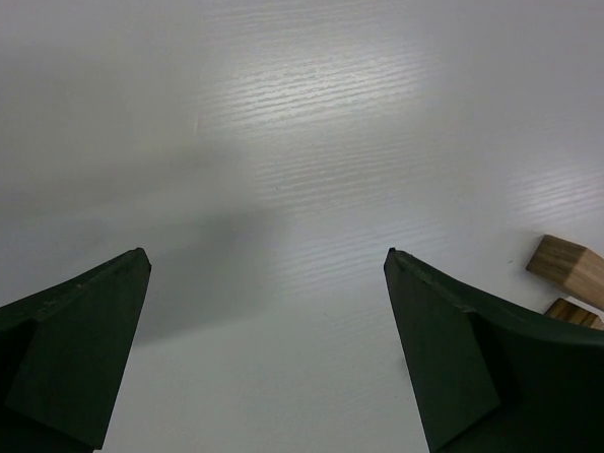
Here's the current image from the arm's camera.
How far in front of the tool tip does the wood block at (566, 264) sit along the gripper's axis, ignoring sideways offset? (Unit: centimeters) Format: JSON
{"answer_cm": 5.6}
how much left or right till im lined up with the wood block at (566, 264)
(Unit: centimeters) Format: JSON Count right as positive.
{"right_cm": 19.5}
